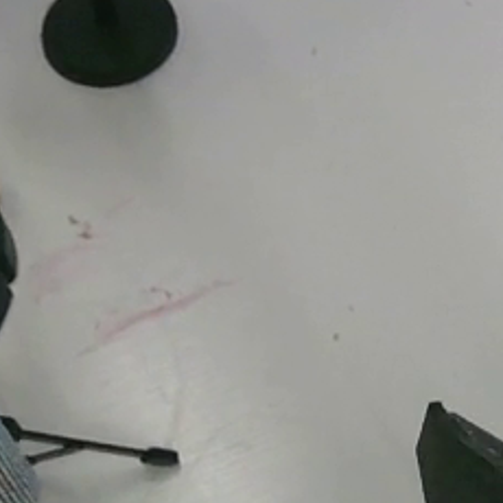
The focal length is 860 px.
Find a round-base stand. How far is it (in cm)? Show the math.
Position in the image: (99, 55)
Edge pixels: (45, 46), (176, 18)
Size in the image = √((176 − 45)² + (46 − 18)²) = 134 px
True size ≈ 10.6 cm
Distance = focal length × true size ÷ size in the image = 860 × 10.6 ÷ 134 = 68.0 cm
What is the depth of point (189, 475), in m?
0.529
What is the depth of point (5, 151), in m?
0.648
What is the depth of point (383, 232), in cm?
59.9
